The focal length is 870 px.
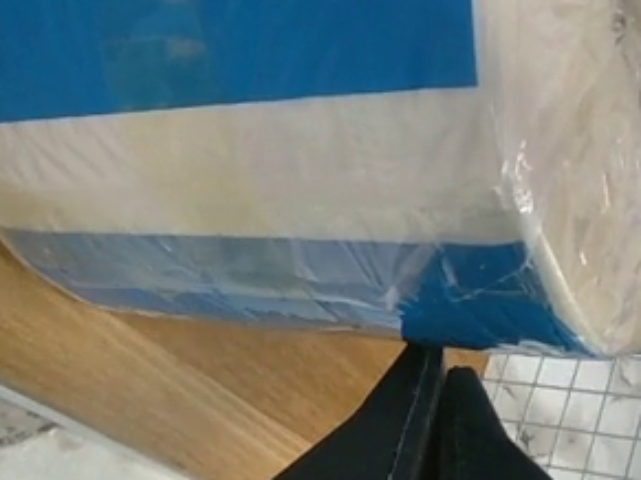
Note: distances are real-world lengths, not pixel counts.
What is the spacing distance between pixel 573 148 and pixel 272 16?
1.47 inches

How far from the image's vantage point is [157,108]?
113mm

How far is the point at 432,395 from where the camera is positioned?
0.12 metres

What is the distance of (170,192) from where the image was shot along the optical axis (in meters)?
0.12

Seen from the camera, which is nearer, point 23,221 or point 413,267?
point 413,267

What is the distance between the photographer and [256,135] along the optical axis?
0.11 meters

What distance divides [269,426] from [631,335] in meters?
0.12

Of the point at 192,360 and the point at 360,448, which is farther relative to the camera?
the point at 192,360

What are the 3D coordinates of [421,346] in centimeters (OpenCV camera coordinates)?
(1.7, 1.8, 14.2)

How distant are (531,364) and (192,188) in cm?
25.6

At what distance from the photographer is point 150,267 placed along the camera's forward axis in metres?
0.14

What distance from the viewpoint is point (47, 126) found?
12.6cm

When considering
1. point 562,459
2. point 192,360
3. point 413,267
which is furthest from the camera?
point 562,459

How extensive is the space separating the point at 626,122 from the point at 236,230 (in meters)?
0.05

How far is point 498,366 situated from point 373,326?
0.686 feet

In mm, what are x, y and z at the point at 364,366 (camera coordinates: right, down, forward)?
(12, 35, 238)

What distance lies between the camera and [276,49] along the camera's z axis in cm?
9.9

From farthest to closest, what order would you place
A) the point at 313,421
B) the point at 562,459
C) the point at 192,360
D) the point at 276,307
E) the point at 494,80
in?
the point at 562,459
the point at 313,421
the point at 192,360
the point at 276,307
the point at 494,80

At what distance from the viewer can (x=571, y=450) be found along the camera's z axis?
0.38 meters

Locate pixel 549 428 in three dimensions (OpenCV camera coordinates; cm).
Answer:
(9.8, 8.2, 36.0)

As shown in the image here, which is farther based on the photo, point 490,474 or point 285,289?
point 285,289

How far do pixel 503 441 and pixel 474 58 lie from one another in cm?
4.5

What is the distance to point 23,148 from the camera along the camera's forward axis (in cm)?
13.2
